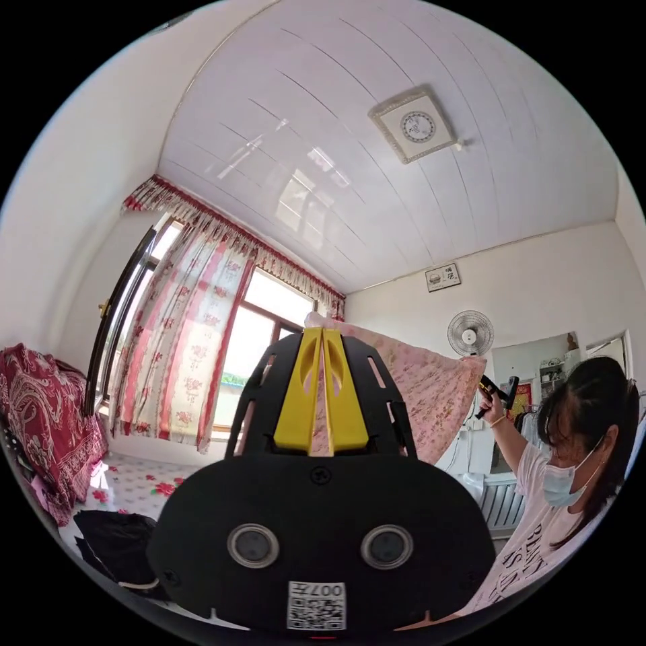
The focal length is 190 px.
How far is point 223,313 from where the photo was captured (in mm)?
1706

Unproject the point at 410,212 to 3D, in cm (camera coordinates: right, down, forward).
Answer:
(87.9, -118.1, 161.8)

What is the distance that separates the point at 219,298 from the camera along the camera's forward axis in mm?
1693

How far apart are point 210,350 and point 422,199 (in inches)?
97.84

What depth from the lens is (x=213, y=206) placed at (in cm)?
163.1

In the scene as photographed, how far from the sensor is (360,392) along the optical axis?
7.9 centimetres

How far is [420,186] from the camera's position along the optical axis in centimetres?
132.0

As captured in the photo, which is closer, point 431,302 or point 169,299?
point 169,299

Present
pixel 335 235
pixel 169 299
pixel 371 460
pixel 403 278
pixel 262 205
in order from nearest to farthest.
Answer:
pixel 371 460 → pixel 169 299 → pixel 262 205 → pixel 335 235 → pixel 403 278

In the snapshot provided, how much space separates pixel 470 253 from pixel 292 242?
233.1 centimetres

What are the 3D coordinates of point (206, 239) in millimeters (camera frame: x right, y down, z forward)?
(-1218, -907, 1600)

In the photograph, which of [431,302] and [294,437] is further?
[431,302]

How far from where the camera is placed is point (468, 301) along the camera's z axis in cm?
186.9

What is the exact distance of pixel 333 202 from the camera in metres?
1.631

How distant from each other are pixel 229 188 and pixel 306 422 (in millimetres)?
2192

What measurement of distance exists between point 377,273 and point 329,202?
4.222ft

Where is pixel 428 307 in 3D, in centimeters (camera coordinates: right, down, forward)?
(131.8, -25.7, 218.6)

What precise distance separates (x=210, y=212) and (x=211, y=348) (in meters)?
1.473

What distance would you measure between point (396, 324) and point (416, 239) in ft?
3.601

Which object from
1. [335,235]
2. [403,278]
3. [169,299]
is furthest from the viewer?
[403,278]

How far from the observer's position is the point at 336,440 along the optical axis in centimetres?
6.2

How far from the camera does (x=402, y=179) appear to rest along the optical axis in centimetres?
130.2

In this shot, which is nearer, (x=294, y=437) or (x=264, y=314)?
(x=294, y=437)
